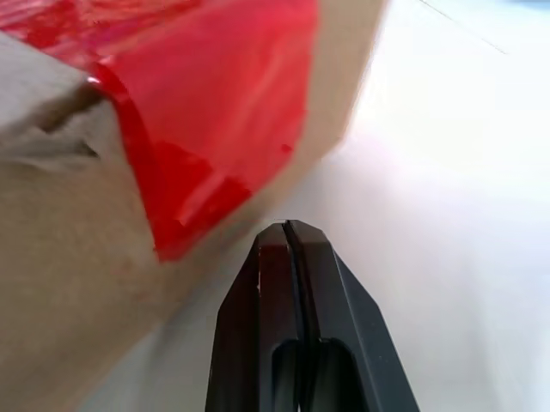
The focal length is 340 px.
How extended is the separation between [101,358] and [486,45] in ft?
0.841

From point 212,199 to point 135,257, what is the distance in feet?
0.064

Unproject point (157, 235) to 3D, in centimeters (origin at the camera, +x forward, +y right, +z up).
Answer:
(6.6, -2.2, -0.6)

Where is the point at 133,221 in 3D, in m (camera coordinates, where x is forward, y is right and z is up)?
(0.061, -0.025, -0.003)

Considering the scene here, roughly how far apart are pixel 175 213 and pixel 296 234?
2.6cm

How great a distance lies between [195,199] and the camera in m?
0.068

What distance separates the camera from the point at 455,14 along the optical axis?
23.0 centimetres

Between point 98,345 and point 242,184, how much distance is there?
4.6 centimetres

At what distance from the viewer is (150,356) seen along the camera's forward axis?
0.078m

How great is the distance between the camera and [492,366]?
0.095 m

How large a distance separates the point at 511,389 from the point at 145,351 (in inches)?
3.84

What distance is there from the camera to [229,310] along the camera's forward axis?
6.3cm

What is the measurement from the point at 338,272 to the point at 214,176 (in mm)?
32

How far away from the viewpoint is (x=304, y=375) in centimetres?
6.0

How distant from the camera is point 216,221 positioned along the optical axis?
79mm

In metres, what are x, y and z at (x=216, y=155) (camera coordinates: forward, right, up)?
(0.067, -0.011, 0.010)

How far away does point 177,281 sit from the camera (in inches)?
3.12

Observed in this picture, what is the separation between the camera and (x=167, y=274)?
75 mm
